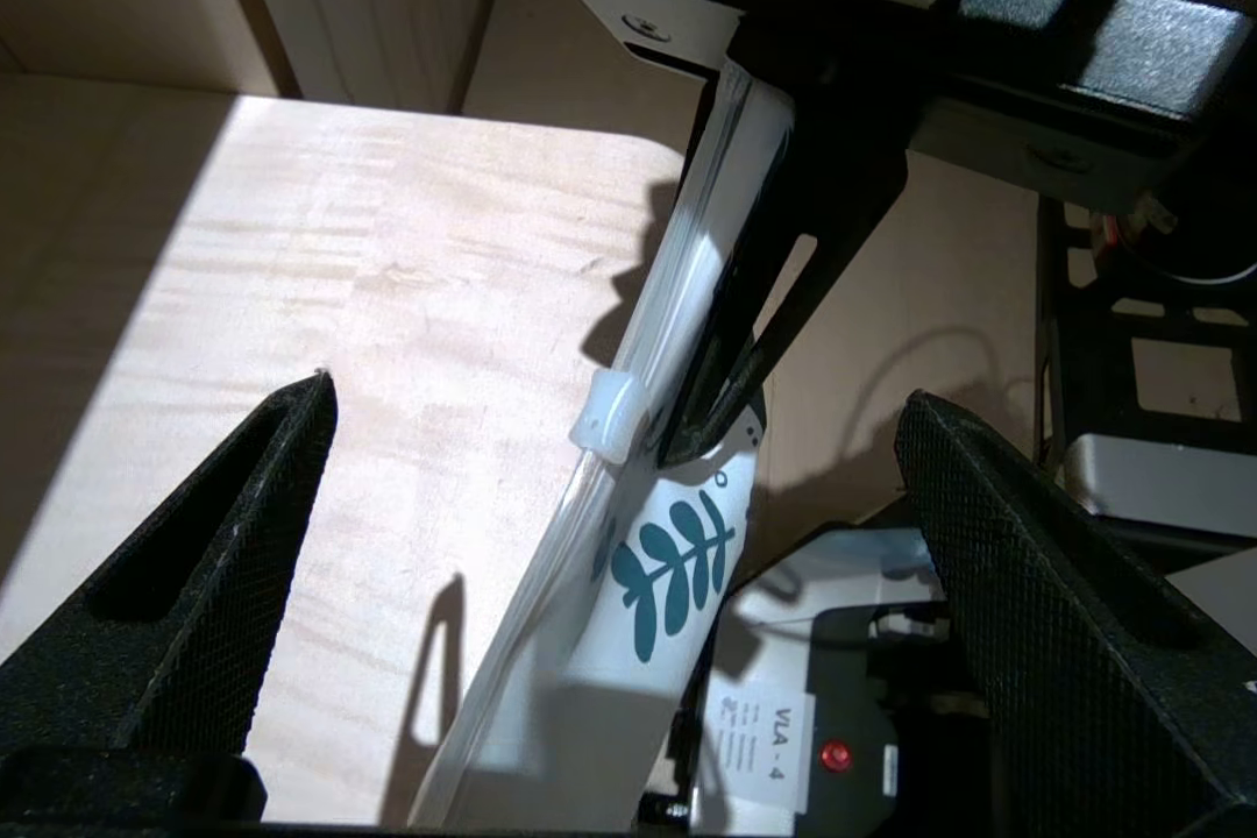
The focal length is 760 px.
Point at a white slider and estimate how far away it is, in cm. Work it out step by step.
Location: (612, 416)
Edge pixels: (596, 454), (630, 373)
Size in pixels = √((630 - 596)² + (454 - 373)²) = 88 px
Physical size ≈ 1.3 cm
Distance from the camera = focal length × physical size / size in pixels = 760 × 1.3 / 88 = 11.2 cm
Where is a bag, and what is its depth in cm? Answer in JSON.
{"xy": [673, 560], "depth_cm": 15.2}
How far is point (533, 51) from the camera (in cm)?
139.1
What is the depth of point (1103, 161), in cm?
12.0
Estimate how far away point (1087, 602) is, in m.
0.078
